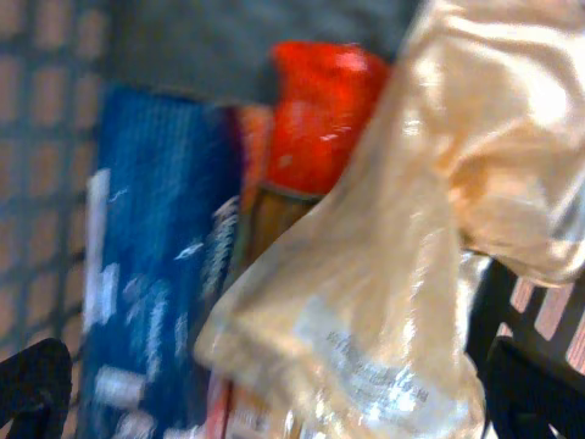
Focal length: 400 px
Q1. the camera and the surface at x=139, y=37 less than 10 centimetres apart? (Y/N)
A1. N

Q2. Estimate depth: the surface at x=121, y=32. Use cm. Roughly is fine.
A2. 23

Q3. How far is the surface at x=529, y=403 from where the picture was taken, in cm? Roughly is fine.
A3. 7

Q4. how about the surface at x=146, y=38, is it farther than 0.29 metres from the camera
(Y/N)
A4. N

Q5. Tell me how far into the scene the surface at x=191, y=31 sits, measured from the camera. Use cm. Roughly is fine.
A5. 22

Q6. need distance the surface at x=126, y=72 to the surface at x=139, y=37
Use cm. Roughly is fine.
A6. 2

